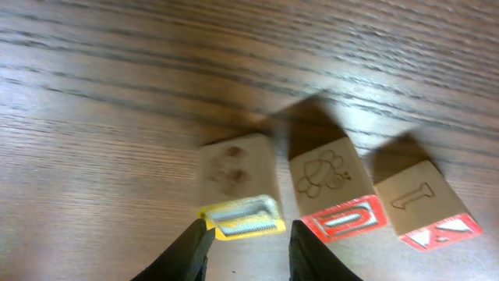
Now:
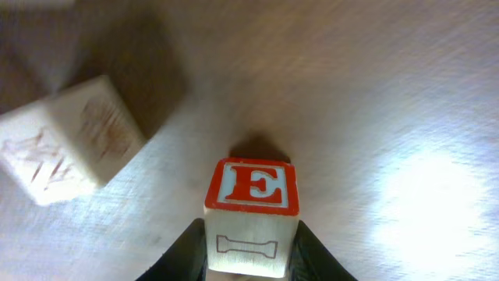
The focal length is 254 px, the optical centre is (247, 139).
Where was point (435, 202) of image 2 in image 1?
out of view
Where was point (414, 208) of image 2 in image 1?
out of view
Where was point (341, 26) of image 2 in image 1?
out of view
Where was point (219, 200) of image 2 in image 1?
moved
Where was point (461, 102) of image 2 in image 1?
out of view
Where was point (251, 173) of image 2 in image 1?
moved
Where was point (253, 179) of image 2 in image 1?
moved
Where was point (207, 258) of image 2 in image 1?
moved
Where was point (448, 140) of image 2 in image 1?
out of view
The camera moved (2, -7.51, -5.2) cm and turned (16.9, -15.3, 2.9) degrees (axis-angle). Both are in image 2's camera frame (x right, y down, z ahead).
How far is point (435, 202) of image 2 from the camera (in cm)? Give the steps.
In image 1: out of view, so can't triangulate
Depth ~ 10.3 cm
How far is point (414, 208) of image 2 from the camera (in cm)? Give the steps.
In image 1: out of view, so can't triangulate
Depth ~ 10.5 cm
